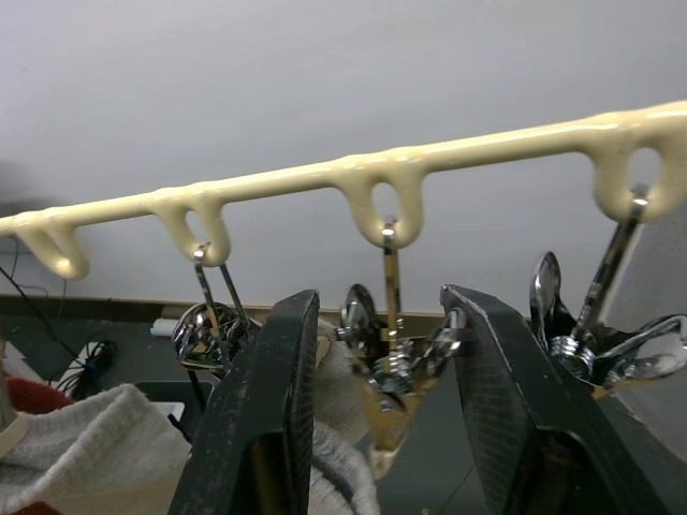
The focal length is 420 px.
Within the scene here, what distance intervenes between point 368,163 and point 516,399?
64 mm

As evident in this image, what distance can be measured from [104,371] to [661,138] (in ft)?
3.991

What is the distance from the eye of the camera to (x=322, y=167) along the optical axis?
108 millimetres

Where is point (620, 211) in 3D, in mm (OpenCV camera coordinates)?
(65, -10, 95)

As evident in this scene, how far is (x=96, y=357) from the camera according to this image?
102.7cm

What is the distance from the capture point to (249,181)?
0.377 ft

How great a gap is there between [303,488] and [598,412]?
0.048m

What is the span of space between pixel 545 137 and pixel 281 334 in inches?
2.77

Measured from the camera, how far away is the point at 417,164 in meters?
0.101

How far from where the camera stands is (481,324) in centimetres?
8.1

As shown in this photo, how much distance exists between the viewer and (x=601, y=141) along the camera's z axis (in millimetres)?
88

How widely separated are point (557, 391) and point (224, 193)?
3.66 inches

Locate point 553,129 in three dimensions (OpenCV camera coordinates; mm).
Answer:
(46, -28, 90)

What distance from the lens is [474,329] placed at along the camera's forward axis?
0.084 metres

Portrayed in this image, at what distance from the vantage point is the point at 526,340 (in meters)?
0.073

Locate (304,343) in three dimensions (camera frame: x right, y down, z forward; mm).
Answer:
(-7, 17, 78)

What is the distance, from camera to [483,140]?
97 mm
